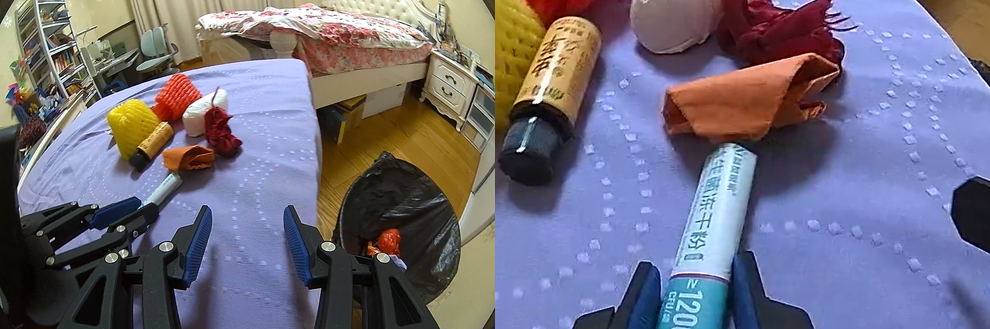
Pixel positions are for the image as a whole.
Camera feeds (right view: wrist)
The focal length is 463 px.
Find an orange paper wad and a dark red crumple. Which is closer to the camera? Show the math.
Orange paper wad: at (748, 103), depth ≈ 14.3 cm
Dark red crumple: at (778, 24), depth ≈ 16.8 cm
Depths: 14.3 < 16.8
Closer to the camera: orange paper wad
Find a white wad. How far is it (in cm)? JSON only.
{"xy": [681, 0], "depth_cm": 17.6}
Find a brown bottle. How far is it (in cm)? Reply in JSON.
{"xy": [553, 83], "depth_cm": 15.4}
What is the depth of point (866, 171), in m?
0.149
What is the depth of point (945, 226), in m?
0.133
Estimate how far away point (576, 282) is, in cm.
12.9
